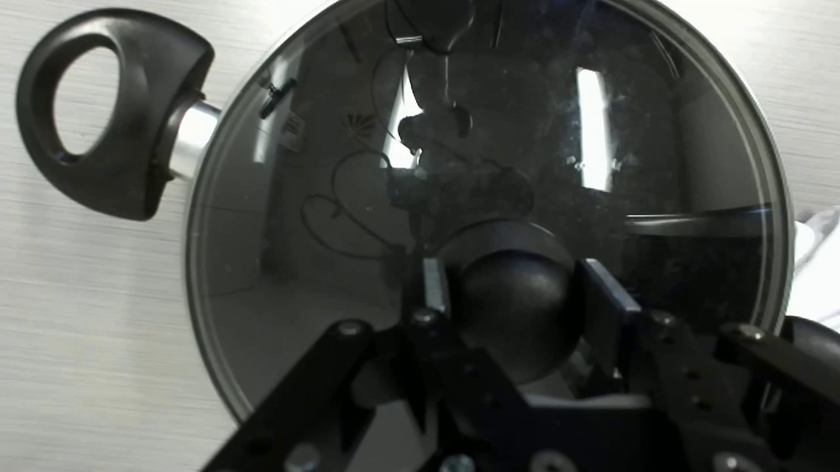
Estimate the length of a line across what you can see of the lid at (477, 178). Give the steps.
Real size ≈ 23.8 cm
Edge pixels: (188, 227), (767, 130)
Apparent size = √((767 - 188)² + (227 - 130)²) = 587 px
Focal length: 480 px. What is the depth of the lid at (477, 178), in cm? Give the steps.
Depth = focal length × real size / apparent size = 480 × 23.8 / 587 = 19.5 cm
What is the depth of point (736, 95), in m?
0.190
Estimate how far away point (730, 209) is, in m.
0.198
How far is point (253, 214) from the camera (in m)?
0.203
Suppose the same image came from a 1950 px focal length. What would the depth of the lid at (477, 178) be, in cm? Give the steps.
Depth = focal length × real size / apparent size = 1950 × 23.8 / 587 = 79.1 cm
